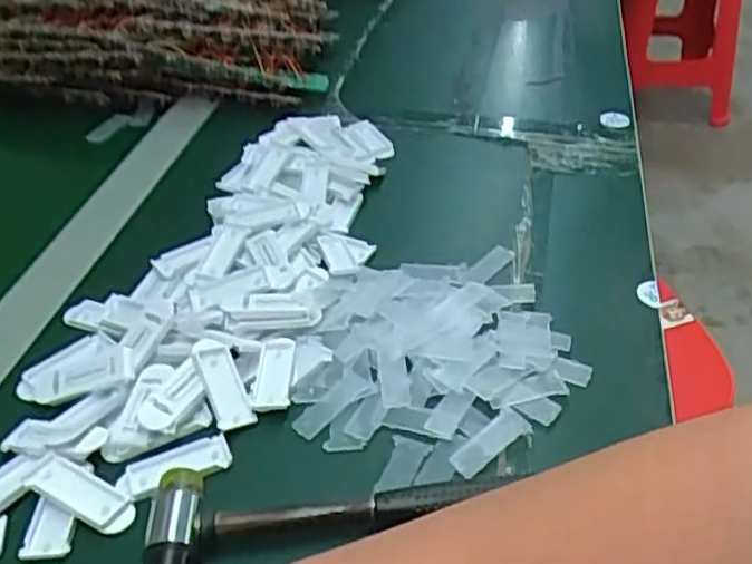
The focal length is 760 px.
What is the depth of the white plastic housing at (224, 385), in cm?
43.8
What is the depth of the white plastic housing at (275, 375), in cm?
45.4
